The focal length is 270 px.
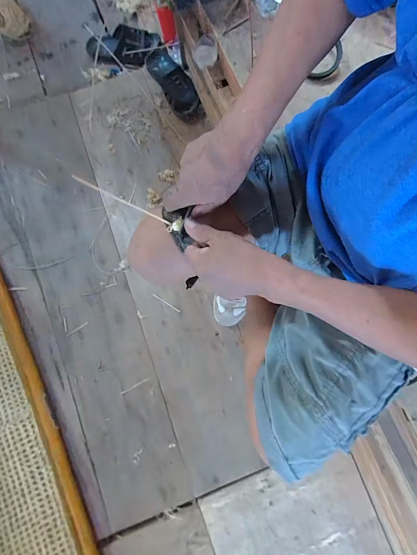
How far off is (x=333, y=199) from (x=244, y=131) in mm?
124

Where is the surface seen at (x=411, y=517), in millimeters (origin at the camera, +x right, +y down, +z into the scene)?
(383, 434, 583)

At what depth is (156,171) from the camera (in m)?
0.788

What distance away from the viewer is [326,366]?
1.284 ft

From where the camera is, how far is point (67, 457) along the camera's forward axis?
2.596 ft

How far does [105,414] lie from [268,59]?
851mm

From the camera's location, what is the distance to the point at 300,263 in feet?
1.205

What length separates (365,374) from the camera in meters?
0.373

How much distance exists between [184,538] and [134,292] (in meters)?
0.598

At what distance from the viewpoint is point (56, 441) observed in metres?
0.784

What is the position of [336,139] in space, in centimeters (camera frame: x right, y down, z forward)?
(14.1, -15.5, 27.5)

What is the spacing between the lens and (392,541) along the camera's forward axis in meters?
0.723

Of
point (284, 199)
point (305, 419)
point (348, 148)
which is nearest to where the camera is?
point (348, 148)

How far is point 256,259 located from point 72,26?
3.724 ft

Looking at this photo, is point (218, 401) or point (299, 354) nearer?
point (299, 354)

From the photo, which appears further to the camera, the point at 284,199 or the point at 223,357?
the point at 223,357

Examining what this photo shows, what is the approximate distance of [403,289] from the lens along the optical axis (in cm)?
27.6

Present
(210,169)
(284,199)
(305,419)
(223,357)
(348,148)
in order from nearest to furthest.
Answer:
(348,148) → (210,169) → (284,199) → (305,419) → (223,357)

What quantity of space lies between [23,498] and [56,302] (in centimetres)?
44.8

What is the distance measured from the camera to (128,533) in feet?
2.582

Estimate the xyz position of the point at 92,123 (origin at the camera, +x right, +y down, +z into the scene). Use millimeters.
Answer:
(-359, -491, 797)

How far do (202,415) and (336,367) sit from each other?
1.607 ft
